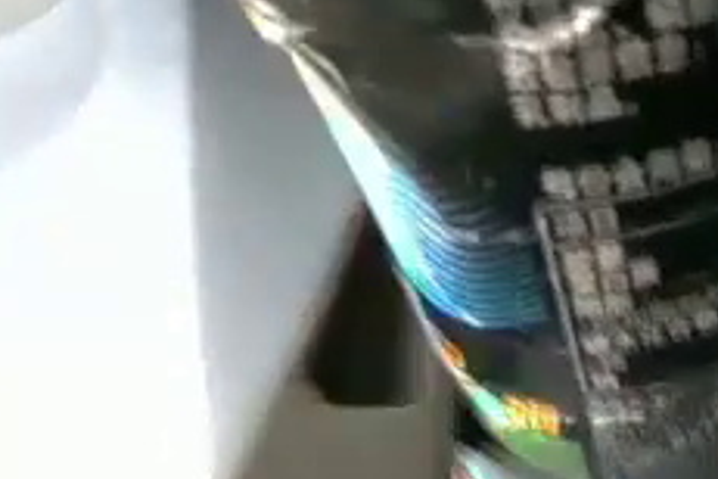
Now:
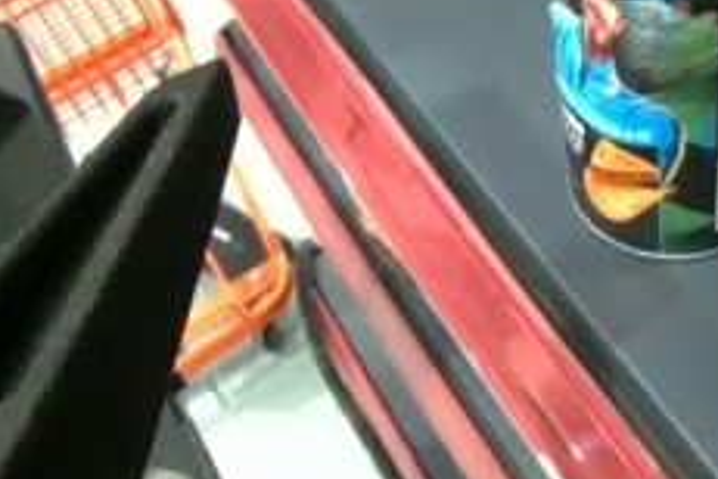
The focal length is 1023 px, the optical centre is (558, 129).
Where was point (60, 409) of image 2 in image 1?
on the gripper
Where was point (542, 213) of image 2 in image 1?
out of view
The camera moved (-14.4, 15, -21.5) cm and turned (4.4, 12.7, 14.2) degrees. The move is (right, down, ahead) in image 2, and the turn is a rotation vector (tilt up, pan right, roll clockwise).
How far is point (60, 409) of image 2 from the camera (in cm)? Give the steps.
Same point in image 1: it moves with the camera, so can't triangulate
Estimated depth ≈ 7.8 cm
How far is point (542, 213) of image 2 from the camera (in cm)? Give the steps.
Same point in image 1: out of view, so can't triangulate
Estimated depth ≈ 31.4 cm
